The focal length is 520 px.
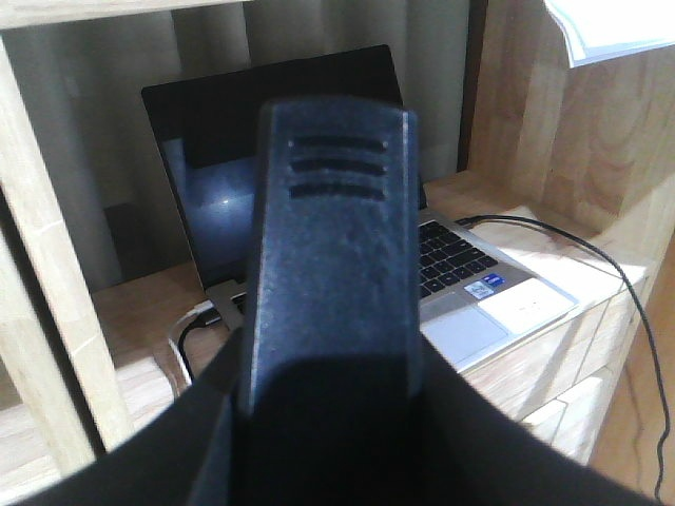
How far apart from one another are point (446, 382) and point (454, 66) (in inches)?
31.53

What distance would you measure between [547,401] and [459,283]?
0.654 ft

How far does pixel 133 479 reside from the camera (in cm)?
6.2

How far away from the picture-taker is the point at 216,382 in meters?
0.087

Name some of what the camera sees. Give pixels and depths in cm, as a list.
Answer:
- stapler (332, 212): 9.0 cm

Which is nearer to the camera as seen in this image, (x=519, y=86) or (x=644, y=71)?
(x=644, y=71)

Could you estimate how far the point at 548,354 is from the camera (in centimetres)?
55.1

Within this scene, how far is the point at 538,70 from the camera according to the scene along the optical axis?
65.8 cm

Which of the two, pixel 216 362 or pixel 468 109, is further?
pixel 468 109

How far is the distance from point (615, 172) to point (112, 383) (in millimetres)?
578

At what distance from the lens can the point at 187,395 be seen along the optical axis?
8.4 centimetres

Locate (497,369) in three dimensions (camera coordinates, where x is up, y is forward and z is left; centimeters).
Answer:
(-13.2, 49.7, -16.5)

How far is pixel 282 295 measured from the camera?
0.282 ft

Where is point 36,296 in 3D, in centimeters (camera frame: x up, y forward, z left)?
(-3.1, 24.5, 13.5)

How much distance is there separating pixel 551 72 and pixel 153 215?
1.727 ft

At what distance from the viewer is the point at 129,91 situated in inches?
23.01

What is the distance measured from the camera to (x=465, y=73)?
32.39 inches

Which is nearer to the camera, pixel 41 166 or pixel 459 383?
pixel 459 383
